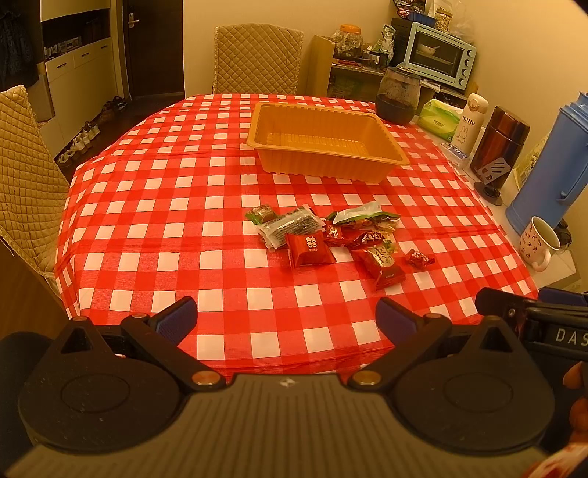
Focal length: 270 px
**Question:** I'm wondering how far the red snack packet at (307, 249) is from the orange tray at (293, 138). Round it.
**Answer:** 33 cm

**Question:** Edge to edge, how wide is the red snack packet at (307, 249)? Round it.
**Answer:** 4 cm

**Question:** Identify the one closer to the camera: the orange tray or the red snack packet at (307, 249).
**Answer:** the red snack packet

